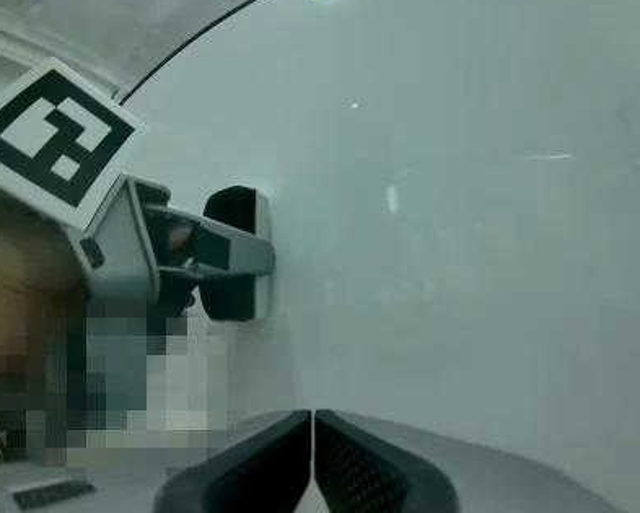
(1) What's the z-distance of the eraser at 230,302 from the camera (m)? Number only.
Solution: 0.185
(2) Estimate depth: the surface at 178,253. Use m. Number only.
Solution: 0.125
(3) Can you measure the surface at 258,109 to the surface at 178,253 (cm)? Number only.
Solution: 19.8
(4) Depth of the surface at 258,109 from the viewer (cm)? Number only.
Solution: 24.6
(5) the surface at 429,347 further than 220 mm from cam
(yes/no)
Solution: No
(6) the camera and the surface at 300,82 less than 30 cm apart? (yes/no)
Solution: Yes
